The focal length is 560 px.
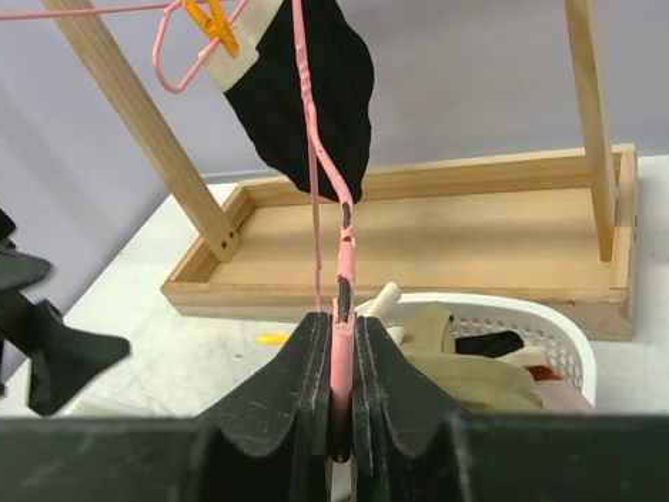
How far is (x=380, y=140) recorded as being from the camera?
878 millimetres

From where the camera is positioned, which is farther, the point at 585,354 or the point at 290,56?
the point at 290,56

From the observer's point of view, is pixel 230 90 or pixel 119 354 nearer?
pixel 119 354

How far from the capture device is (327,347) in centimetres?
12.0

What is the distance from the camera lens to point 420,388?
0.09 m

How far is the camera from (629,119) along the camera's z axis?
2.271 ft

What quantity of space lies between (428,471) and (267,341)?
0.62 m

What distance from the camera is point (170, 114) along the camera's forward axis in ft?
3.38

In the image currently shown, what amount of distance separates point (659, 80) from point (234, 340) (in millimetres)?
598

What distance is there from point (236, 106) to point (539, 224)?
14.60 inches

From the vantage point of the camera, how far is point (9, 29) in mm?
850

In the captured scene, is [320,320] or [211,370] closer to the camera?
[320,320]

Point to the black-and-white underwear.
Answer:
[320,79]

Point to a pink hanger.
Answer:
(344, 257)

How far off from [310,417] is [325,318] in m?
0.05

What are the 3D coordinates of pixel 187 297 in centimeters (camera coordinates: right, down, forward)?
(-19.4, 6.1, 74.7)

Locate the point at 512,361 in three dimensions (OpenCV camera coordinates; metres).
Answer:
(0.129, 0.080, 0.405)

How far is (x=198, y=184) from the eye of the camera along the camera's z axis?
0.78 m

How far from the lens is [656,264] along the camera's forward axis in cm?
54.5
